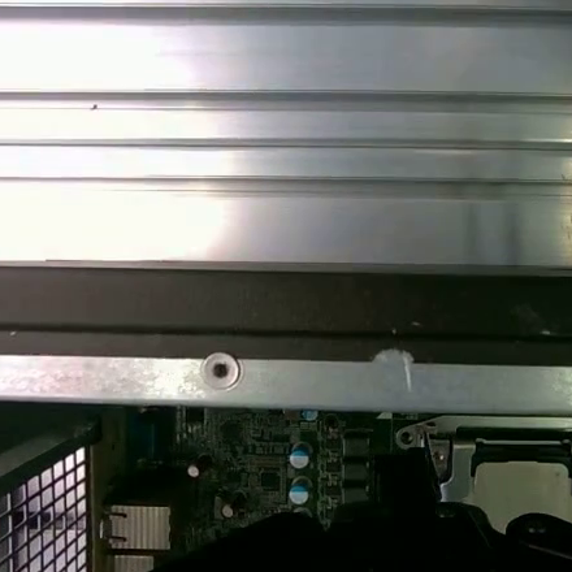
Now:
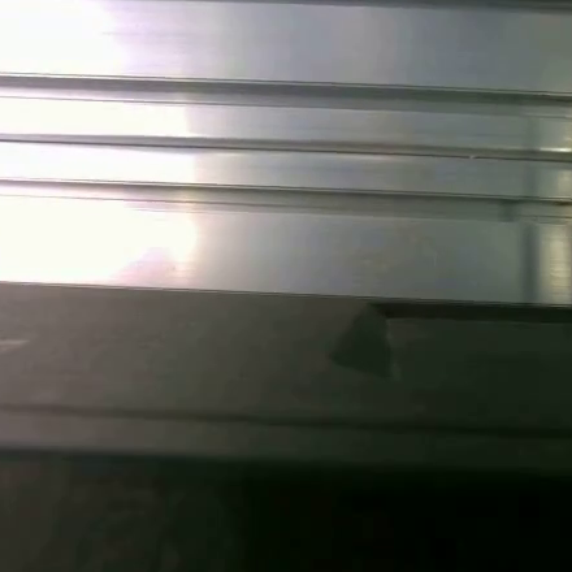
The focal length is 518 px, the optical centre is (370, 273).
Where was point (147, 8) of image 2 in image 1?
[327, 32]
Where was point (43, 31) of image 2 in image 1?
[241, 54]
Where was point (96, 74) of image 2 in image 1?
[285, 88]
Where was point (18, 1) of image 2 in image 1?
[221, 30]
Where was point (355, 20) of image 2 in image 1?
[499, 39]
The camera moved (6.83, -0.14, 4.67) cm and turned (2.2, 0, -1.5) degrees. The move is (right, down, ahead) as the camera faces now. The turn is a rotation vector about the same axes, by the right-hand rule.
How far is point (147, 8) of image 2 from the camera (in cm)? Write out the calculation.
In image 1: (327, 32)
Lens distortion: small
Without the rotation = (327, 32) rotated by (-2.2, 0, 1.5) degrees = (334, 55)
Shift in x = 334 - 147 = 187 px
Pixels from centre = 334 - 370 = -36 px
Depth = (focal length × move right - pixels from centre × move ahead) / shift = (518 × 6.83 - (-36) × 4.67) / 187 = (3537.94 - (-168.12)) / 187 = 3706.06 / 187 = 19.8 cm
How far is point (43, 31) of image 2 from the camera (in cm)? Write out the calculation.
In image 1: (241, 54)
Lens distortion: small
Without the rotation = (241, 54) rotated by (-2.2, 0, 1.5) degrees = (248, 74)
Shift in x = 248 - 43 = 205 px
Pixels from centre = 248 - 370 = -122 px
Depth = (focal length × move right - pixels from centre × move ahead) / shift = (518 × 6.83 - (-122) × 4.67) / 205 = (3537.94 - (-569.74)) / 205 = 4107.68 / 205 = 20.0 cm
